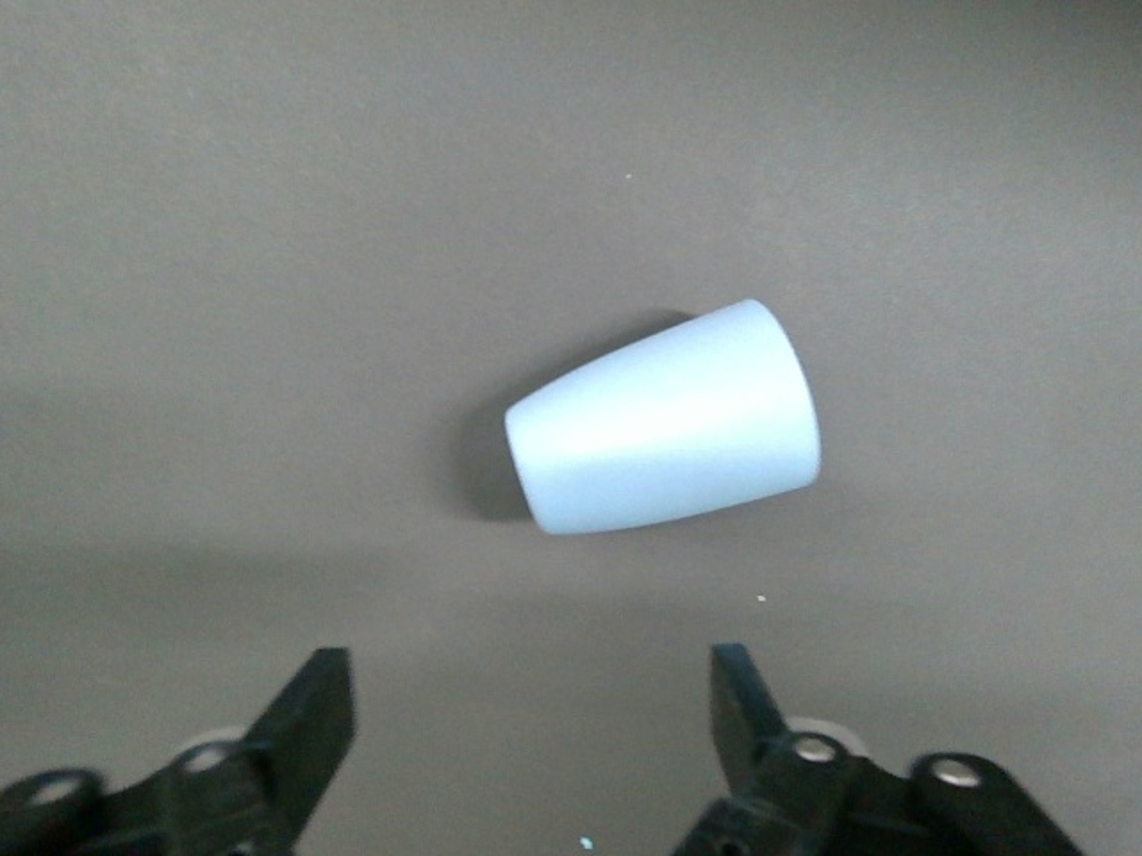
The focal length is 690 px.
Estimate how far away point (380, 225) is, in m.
0.277
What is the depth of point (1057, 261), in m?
0.332
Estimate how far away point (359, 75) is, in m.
0.265
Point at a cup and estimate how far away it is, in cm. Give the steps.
Position in the image: (666, 421)
Edge pixels: (520, 477), (806, 381)
Size in pixels = √((806 - 520)² + (477 - 381)²) = 302 px
Actual size ≈ 10.5 cm
Distance = focal length · actual size / size in pixels = 690 · 10.5 / 302 = 24.0 cm
